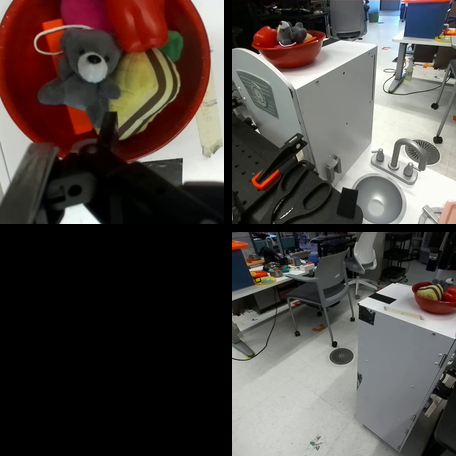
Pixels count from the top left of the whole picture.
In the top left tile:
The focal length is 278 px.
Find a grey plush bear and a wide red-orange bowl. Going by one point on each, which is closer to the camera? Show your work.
Grey plush bear: pixel (91, 66), depth: about 16.8 cm
Wide red-orange bowl: pixel (27, 123), depth: about 21.1 cm
Comparison: 16.8 < 21.1
Answer: grey plush bear
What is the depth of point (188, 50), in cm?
22.8
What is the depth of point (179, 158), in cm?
29.7
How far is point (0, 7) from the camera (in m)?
0.229
